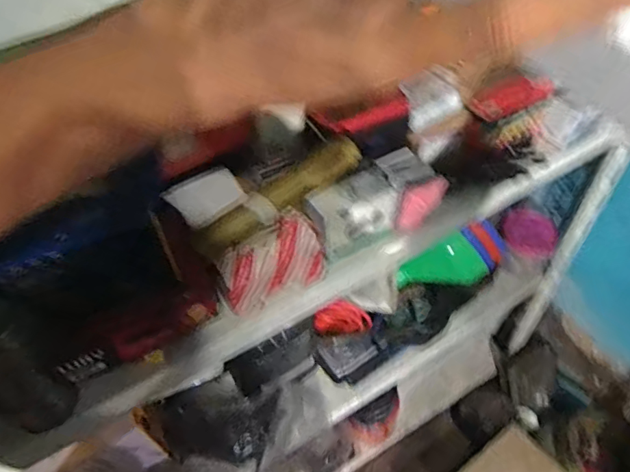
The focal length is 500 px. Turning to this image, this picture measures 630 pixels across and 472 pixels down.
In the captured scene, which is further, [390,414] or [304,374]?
[390,414]

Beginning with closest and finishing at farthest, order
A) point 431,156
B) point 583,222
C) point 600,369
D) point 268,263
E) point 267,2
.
point 267,2 → point 268,263 → point 431,156 → point 583,222 → point 600,369

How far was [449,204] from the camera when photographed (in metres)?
0.82

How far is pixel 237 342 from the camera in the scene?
2.243 feet

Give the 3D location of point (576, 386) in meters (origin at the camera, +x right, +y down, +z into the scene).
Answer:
(0.752, 0.432, 1.441)

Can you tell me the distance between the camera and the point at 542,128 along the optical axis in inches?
34.21

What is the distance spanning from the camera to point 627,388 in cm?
130.6

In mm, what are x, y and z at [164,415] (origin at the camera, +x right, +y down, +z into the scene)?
(-299, 356, 1002)

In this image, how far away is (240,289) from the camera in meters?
0.65

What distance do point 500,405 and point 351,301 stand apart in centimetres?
78.1

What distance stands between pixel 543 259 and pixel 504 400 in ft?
1.77

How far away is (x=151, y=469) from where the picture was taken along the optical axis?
3.167ft

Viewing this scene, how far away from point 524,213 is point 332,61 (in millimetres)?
1165

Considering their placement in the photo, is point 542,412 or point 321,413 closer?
point 321,413

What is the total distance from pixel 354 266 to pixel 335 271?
1.26 inches

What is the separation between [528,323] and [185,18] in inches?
57.47

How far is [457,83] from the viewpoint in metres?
0.79

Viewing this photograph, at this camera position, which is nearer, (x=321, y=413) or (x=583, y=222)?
(x=321, y=413)

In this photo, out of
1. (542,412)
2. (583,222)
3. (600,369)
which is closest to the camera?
(583,222)

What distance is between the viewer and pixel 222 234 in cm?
64.3

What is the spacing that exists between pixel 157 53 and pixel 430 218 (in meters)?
0.66

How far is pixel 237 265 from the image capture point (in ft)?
2.13

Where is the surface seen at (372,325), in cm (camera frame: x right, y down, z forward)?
(13.2, 20.3, 114.6)
